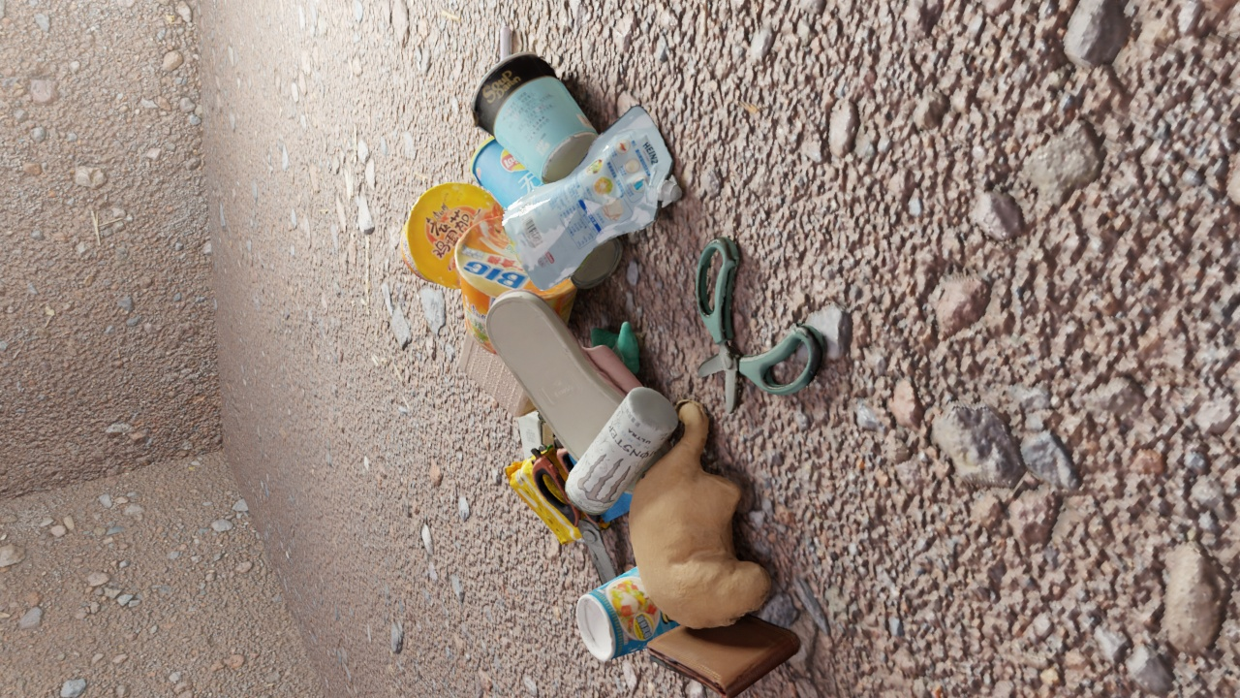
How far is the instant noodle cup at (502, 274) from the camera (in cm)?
103.5
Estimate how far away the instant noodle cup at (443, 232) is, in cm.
118.4
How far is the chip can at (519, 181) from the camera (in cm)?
99.9
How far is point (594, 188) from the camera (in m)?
0.879
